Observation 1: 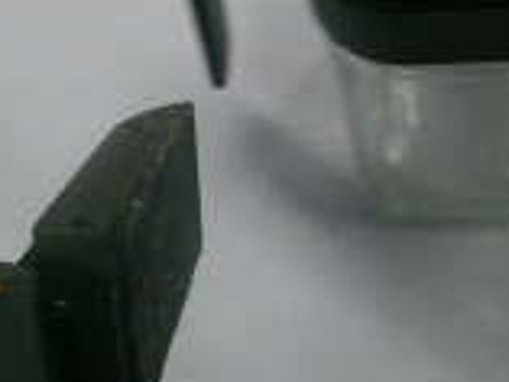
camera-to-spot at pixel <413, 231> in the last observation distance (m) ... 0.165
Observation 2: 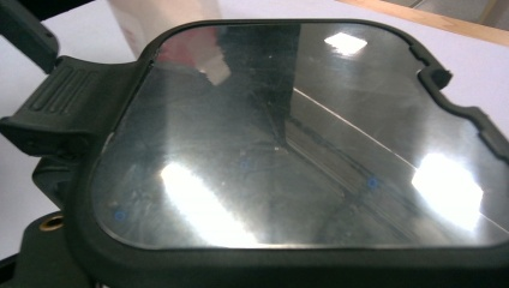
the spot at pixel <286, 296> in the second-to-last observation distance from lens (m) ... 0.167
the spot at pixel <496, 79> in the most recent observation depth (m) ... 0.227
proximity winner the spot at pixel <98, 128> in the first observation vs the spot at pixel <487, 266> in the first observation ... spot at pixel <487, 266> in the first observation
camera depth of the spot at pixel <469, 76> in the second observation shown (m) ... 0.234
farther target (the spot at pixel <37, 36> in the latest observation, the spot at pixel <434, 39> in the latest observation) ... spot at pixel <434, 39> in the latest observation
